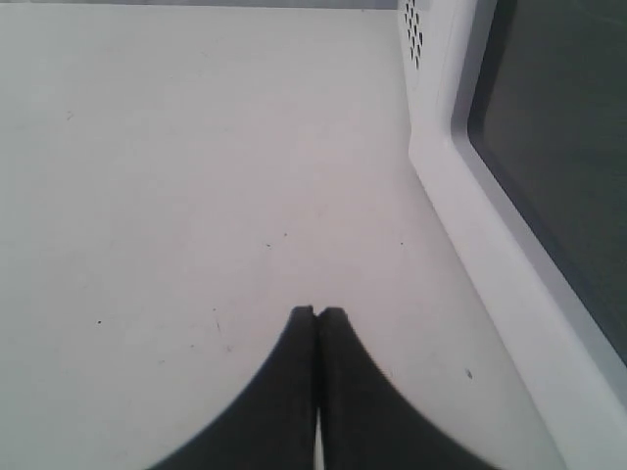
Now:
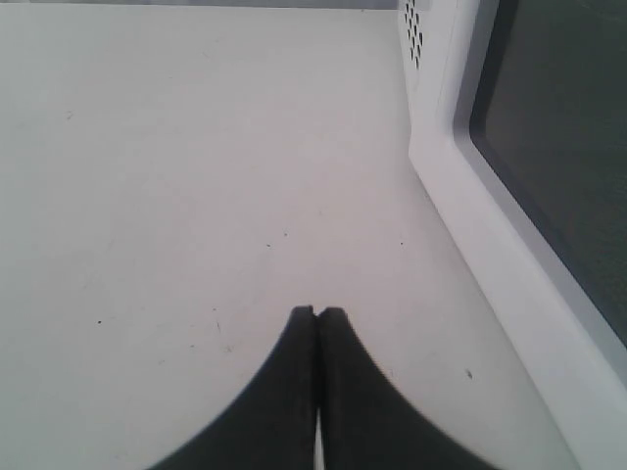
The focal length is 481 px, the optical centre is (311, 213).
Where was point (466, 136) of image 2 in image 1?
[465, 138]
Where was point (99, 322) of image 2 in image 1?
[98, 322]
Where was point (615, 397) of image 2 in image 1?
[612, 398]
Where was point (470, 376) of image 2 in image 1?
[470, 376]
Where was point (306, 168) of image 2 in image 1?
[305, 169]
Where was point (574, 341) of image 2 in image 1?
[572, 342]
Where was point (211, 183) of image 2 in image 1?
[210, 183]
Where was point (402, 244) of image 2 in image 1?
[401, 244]
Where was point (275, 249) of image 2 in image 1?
[275, 249]
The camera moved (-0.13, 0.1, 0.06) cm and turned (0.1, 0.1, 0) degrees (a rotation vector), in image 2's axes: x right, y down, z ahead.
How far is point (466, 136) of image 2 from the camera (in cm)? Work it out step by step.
Same point in image 1: (465, 138)
Lens distortion: small
Corrected for the turn = (465, 138) rotated by (-0.1, -0.1, 0) degrees = (464, 139)
Parallax in y = 139 - 136 = 3 px, too small to triangulate
Estimated depth: about 30.4 cm
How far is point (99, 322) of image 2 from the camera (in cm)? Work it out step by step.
Same point in image 1: (98, 322)
Lens distortion: small
Corrected for the turn = (98, 322) rotated by (-0.1, -0.1, 0) degrees = (97, 323)
Parallax in x = 97 - 99 = -2 px, too small to triangulate
Estimated depth: about 27.0 cm
